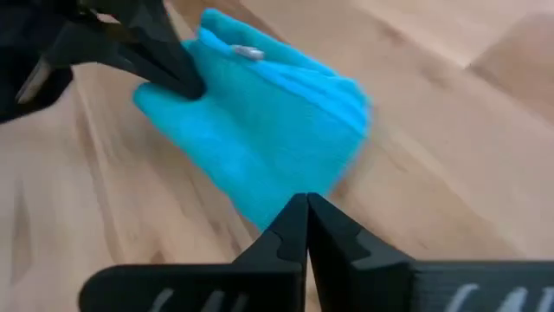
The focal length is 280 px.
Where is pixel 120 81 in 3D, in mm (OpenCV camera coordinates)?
(-152, -72, 263)

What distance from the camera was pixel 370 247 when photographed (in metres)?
0.063

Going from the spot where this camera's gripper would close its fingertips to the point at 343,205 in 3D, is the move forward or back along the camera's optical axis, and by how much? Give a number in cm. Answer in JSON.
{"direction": "forward", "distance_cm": 2.5}

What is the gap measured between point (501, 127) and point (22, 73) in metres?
0.239

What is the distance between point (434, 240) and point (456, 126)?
0.051m

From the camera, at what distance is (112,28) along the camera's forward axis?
0.168 metres

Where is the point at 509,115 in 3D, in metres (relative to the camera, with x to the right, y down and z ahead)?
(0.095, -0.017, 0.116)

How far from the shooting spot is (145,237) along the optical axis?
184 millimetres

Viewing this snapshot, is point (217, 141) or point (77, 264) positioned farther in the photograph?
point (77, 264)

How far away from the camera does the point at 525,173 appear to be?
107 mm

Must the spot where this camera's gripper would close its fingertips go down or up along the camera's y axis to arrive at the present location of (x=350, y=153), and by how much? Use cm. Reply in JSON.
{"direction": "up", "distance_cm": 2.0}

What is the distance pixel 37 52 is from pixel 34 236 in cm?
18.0

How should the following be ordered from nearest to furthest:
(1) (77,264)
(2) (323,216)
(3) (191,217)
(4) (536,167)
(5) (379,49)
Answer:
(2) (323,216)
(4) (536,167)
(5) (379,49)
(3) (191,217)
(1) (77,264)

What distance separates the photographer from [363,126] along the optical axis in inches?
5.24

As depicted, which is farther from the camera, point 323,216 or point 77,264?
point 77,264

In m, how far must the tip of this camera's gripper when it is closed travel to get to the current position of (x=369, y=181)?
0.039

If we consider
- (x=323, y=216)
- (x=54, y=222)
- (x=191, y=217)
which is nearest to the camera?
(x=323, y=216)

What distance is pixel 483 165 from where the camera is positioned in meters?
0.114

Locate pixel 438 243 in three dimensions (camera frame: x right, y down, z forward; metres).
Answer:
(0.064, 0.035, 0.113)

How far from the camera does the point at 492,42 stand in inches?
5.00

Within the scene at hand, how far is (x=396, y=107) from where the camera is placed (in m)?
0.138

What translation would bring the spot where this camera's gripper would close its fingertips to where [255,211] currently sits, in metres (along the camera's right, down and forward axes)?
(-0.024, 0.009, 0.037)

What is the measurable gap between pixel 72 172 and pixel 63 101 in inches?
4.13

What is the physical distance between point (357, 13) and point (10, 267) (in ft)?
1.135

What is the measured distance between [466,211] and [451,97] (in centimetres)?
5.2

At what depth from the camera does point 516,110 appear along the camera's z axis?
11.5 centimetres

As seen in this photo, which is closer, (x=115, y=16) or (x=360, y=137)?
(x=360, y=137)
